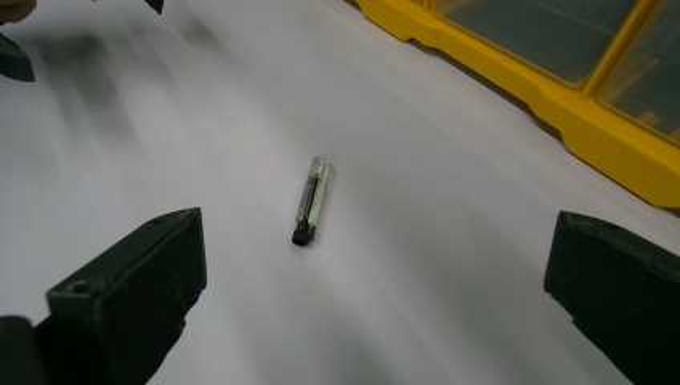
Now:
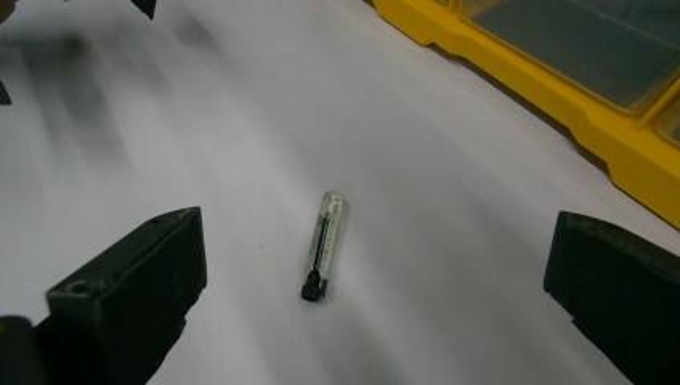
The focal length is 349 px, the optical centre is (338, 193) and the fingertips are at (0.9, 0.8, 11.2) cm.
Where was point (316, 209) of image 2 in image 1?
[306, 171]
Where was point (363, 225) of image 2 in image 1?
[348, 188]
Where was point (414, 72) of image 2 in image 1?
[395, 63]
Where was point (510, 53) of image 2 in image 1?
[478, 43]
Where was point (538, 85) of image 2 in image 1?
[501, 68]
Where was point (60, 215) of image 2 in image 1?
[74, 184]
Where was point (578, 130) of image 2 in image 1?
[535, 105]
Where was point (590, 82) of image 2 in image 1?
[544, 63]
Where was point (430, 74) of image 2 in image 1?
[409, 64]
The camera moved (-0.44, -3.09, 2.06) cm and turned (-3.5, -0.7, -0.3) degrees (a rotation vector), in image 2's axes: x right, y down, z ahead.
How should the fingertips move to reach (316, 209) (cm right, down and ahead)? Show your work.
In image 1: (306, 171)
Lens distortion: small
With the camera's turn undone = (306, 171) rotated by (3.5, 0.7, 0.3) degrees = (310, 149)
Shift in y = 149 - 209 = -60 px
Pixels from centre = 149 - 193 = -44 px
Depth = (focal length * move down - pixels from centre * move ahead) / shift = (349 * (-3.09) - (-44) * 2.06) / (-60) = (-1078.41 - (-90.64)) / (-60) = -987.77 / (-60) = 16.5 cm
Right of the camera = (x - centre x) * depth / focal length = (316 - 338) * 16.5 / 349 = -1.0 cm
Down from the camera = (y - centre y) * depth / focal length = (209 - 193) * 16.5 / 349 = 0.8 cm
Offset = (right, down, depth) - fingertips = (-1.0, 0.8, 16.5) - (0.9, 0.8, 11.2) = (-1.9, 0.0, 5.3) cm
Between the fingers? no
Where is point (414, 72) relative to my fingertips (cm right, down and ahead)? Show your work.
In image 1: (395, 63)
Lens distortion: small
With the camera's turn undone = (395, 63) rotated by (3.5, 0.7, 0.3) degrees = (402, 38)
Shift in y = 38 - 72 = -34 px
Pixels from centre = 38 - 193 = -155 px
Depth = (focal length * move down - pixels from centre * move ahead) / shift = (349 * (-3.09) - (-155) * 2.06) / (-34) = (-1078.41 - (-319.3)) / (-34) = -759.11 / (-34) = 22.3 cm
Right of the camera = (x - centre x) * depth / focal length = (414 - 338) * 22.3 / 349 = 4.9 cm
Down from the camera = (y - centre y) * depth / focal length = (72 - 193) * 22.3 / 349 = -7.7 cm
Offset = (right, down, depth) - fingertips = (4.9, -7.7, 22.3) - (0.9, 0.8, 11.2) = (4.0, -8.5, 11.1) cm
Between the fingers? no
